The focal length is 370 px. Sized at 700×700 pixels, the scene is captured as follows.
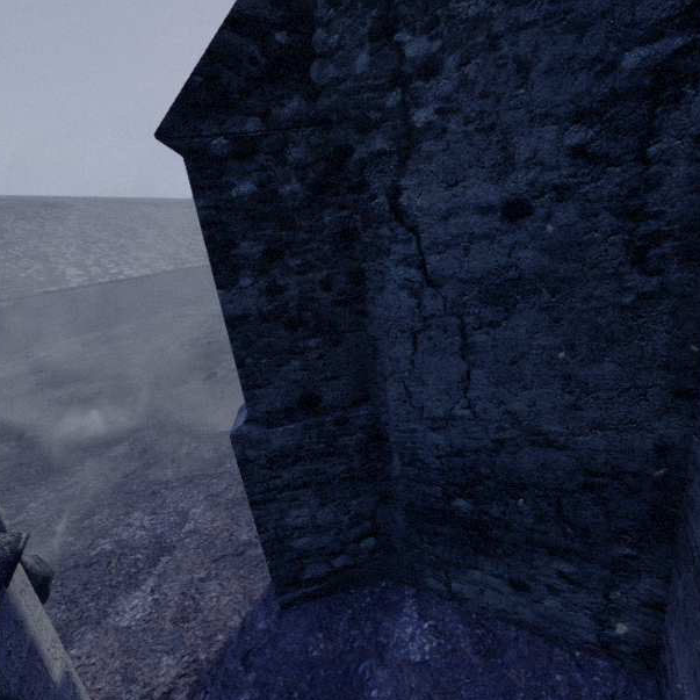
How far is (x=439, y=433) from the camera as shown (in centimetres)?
340

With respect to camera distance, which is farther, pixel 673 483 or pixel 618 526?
pixel 618 526

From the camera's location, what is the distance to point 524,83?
7.52 feet

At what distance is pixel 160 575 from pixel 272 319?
4028mm

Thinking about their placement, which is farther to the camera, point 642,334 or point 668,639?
point 668,639

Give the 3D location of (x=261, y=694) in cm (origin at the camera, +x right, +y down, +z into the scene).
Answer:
(-81, 319, 344)

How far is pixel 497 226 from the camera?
8.59ft

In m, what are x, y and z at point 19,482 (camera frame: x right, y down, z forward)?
(-6.67, 2.68, 7.66)

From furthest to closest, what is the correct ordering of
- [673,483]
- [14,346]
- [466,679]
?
[14,346] → [466,679] → [673,483]

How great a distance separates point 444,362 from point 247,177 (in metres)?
2.19

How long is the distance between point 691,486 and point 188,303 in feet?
106

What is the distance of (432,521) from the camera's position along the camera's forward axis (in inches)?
148

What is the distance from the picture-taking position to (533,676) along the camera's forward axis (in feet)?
10.7

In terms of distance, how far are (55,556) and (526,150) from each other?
25.0ft

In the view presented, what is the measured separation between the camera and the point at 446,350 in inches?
122

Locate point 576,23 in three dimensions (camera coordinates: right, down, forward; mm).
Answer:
(1288, -1851, 2088)

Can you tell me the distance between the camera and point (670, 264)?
2202mm

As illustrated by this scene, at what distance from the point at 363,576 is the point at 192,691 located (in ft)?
6.31

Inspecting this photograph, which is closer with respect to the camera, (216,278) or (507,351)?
(507,351)

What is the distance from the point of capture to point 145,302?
89.8ft

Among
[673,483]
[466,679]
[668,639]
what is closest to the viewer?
[673,483]

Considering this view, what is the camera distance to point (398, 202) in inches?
114

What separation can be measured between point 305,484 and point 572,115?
3.67 meters
